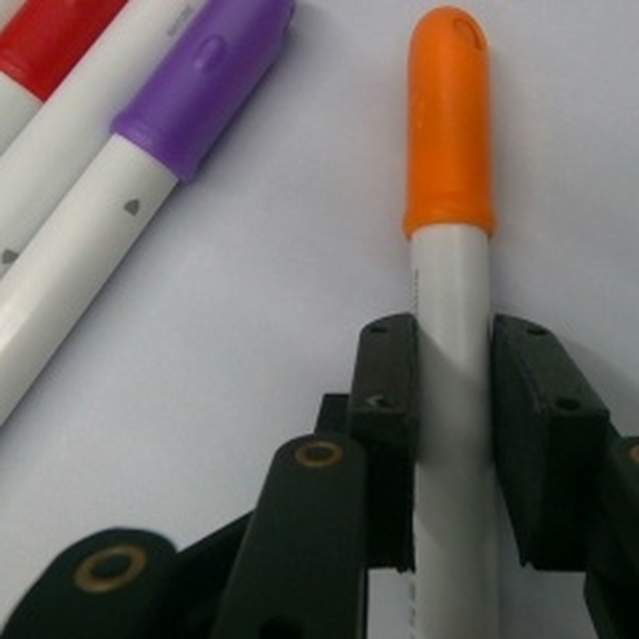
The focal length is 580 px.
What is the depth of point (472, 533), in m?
0.085
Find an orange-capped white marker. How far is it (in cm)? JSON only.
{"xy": [451, 222], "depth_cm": 10.6}
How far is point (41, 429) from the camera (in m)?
0.115
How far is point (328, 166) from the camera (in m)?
0.122
